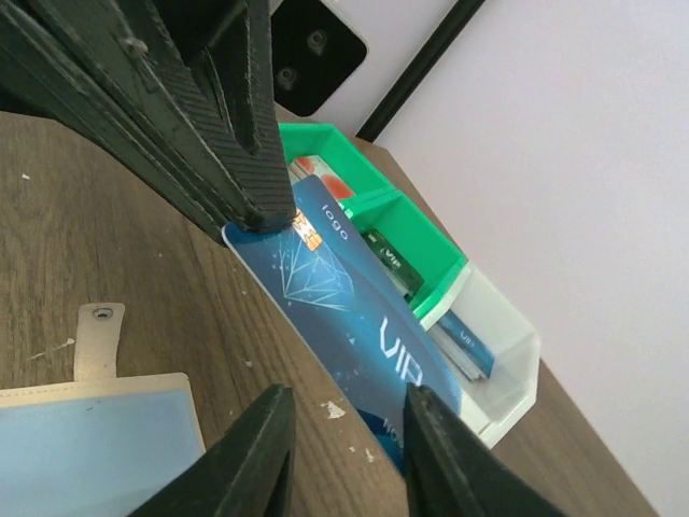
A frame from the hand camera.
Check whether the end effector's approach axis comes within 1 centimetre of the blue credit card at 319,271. no
